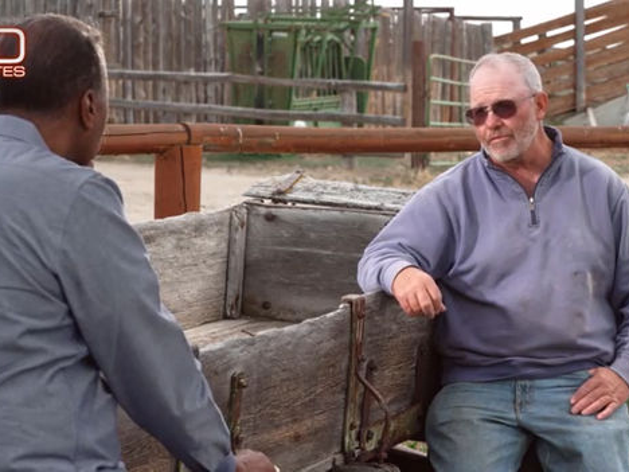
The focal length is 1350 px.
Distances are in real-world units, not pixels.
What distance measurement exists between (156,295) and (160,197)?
2.79 meters

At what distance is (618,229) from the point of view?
3.40 meters

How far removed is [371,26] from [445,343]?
47.4ft

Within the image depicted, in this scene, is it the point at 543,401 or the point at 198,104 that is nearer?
the point at 543,401

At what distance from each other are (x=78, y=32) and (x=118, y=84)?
16.4 metres

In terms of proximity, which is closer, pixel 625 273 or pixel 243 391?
pixel 243 391

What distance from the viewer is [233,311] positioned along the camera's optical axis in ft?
15.2

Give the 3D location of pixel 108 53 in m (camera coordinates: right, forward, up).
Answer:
(-2.69, 17.62, 2.38)

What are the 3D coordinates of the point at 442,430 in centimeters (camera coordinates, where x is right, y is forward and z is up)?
(32, 334, -48)

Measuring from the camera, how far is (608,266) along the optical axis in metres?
3.37

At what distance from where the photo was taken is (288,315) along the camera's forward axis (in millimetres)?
4642

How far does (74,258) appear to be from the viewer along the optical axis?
192cm

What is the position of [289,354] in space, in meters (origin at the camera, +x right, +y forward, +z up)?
(-0.05, 2.79, -0.24)

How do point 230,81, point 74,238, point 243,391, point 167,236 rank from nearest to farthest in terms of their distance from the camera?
point 74,238 → point 243,391 → point 167,236 → point 230,81

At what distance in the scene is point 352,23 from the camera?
1756 centimetres

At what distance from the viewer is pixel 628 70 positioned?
20.9m

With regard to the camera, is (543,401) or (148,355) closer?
(148,355)

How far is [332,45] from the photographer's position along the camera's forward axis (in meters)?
17.7

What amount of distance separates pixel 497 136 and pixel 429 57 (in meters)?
14.7

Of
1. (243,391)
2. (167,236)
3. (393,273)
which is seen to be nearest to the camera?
(243,391)

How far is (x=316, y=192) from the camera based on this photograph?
15.3ft

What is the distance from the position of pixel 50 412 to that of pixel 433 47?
1778cm

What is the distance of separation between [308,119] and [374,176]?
1.94 meters
